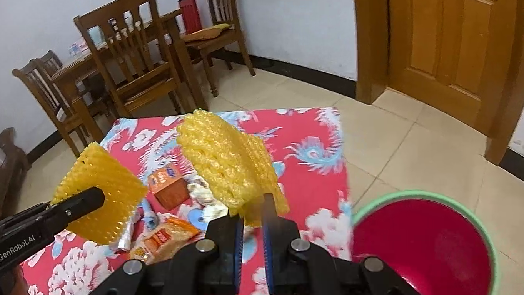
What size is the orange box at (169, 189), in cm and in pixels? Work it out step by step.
Physical size ≈ 6.0 cm
Edges: (157, 169), (179, 204)
Apparent size = √((179 − 157)² + (204 − 169)²) = 41 px
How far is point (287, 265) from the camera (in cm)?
7.3
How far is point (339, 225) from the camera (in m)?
0.26
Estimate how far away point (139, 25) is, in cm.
95.2
